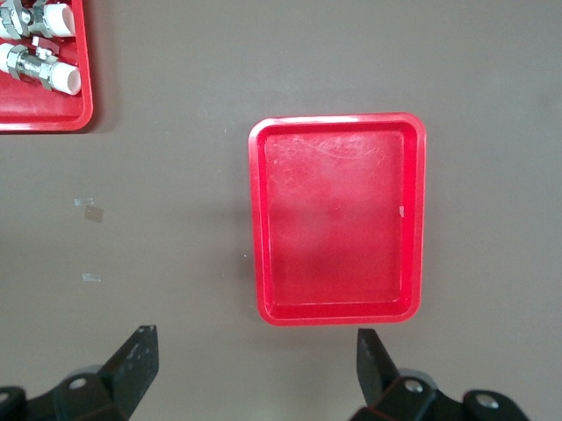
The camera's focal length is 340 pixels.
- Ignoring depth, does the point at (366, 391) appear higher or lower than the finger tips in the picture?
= lower
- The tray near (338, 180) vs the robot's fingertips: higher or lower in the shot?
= higher
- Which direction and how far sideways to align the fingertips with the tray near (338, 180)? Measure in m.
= right by 0.102
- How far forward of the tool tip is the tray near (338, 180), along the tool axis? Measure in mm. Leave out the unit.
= 387
